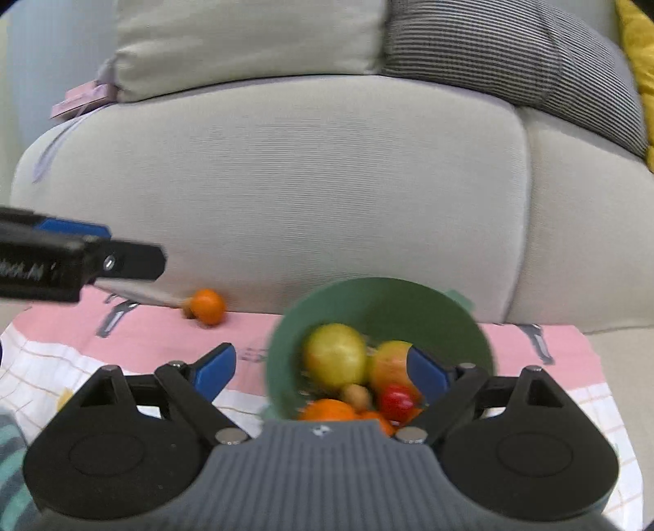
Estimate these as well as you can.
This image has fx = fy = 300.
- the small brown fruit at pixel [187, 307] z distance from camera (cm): 37.0
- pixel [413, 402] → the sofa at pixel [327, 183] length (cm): 24.0
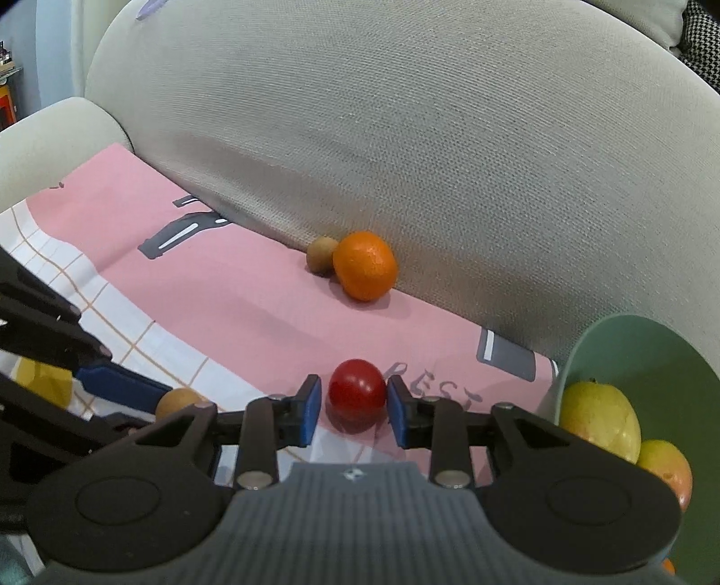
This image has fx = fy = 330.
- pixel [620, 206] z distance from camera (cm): 16.4
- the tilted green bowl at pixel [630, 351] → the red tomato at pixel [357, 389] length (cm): 16.6
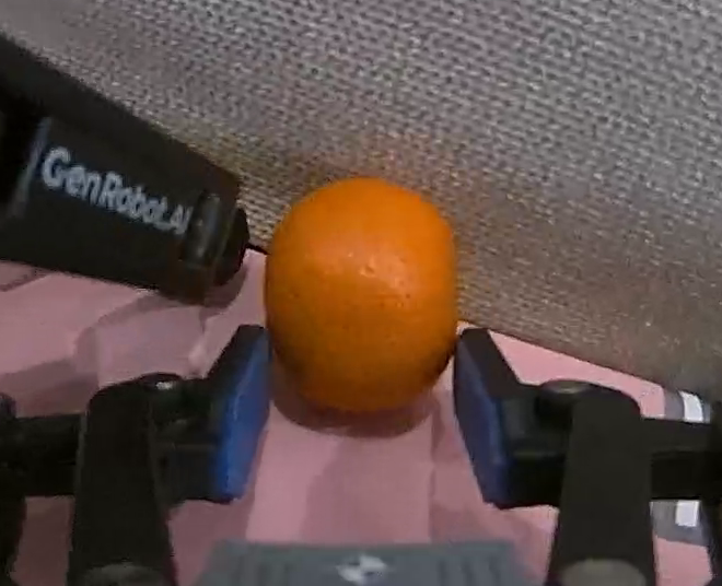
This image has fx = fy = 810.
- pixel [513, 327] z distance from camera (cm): 17.1
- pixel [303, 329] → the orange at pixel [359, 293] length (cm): 1.1
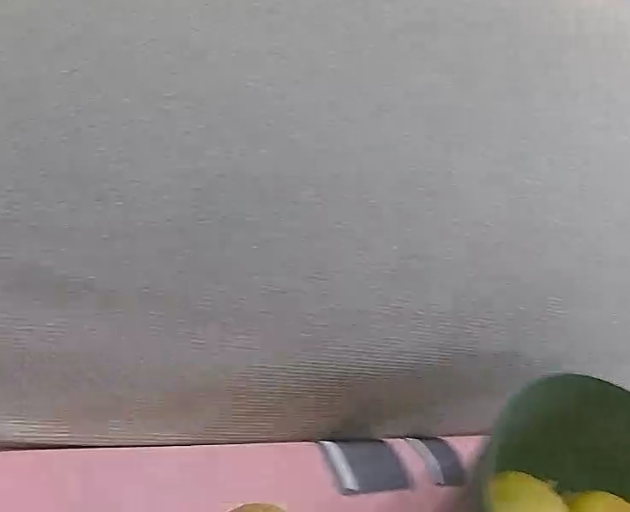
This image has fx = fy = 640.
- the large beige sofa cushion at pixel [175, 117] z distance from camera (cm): 26.3
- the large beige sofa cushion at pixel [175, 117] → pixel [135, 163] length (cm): 2.5
